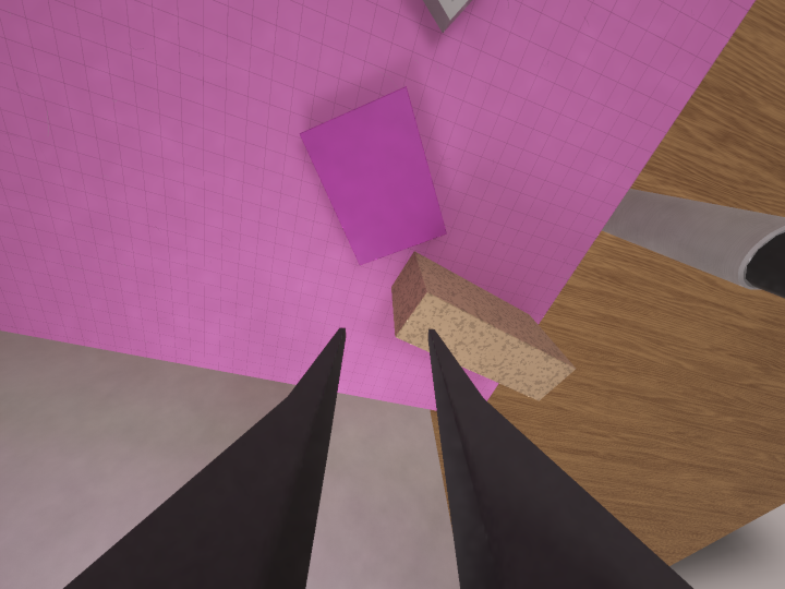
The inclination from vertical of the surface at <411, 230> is 90°.
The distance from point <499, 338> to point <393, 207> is 17.2 cm.
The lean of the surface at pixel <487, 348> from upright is 90°.
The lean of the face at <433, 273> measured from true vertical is 0°.
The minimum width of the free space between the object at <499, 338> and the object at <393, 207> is 1.3 cm.
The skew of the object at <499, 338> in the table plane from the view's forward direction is 56°.
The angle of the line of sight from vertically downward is 29°.
